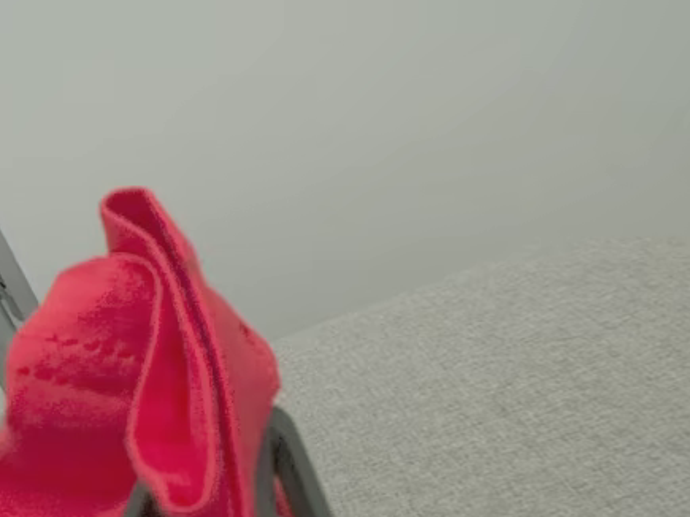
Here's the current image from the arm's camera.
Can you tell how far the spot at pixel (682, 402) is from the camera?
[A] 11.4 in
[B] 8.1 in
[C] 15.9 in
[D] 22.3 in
A
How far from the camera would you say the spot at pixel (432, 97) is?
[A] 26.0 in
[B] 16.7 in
A
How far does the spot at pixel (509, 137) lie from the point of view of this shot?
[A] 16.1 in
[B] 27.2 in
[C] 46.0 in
B
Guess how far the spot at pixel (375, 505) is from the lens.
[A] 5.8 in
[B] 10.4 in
B
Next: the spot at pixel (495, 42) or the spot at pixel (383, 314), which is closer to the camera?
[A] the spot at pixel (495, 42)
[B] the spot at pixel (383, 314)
B
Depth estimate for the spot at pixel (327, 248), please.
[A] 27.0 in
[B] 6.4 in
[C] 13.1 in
A
